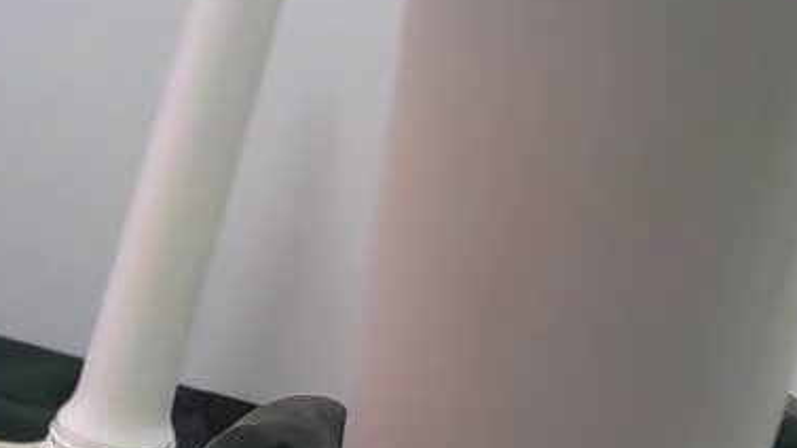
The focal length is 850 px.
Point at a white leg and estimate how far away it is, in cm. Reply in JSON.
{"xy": [595, 225], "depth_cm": 5.7}
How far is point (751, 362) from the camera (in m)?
0.06
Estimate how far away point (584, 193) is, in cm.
5.6
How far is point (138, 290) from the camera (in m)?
0.36
